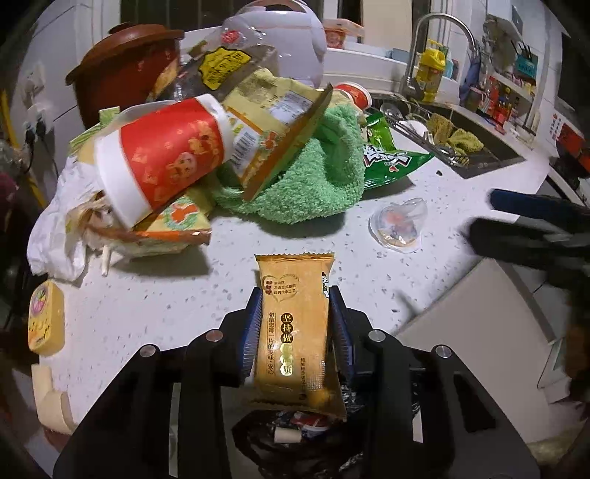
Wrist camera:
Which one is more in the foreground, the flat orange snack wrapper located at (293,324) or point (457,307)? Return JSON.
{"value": "flat orange snack wrapper located at (293,324)"}
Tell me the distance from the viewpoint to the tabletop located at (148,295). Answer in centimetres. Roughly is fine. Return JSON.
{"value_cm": 13}
